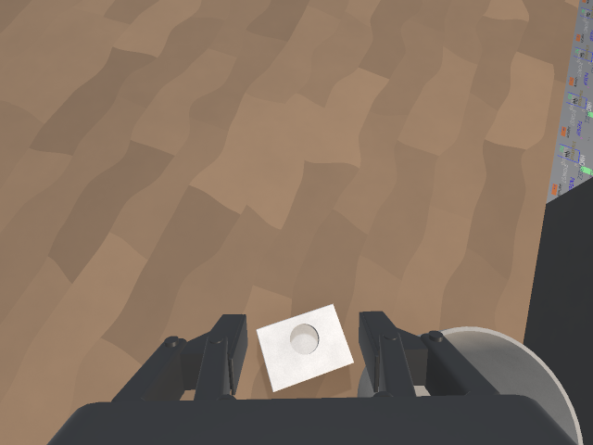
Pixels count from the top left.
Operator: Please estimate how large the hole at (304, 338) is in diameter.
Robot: 0.023 m
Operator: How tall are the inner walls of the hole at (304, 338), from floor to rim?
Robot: 0.008 m
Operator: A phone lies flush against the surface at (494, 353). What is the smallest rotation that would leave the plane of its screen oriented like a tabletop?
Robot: 89°
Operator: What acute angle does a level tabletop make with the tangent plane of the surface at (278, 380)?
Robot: 0°
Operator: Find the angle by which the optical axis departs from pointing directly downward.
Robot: 22°
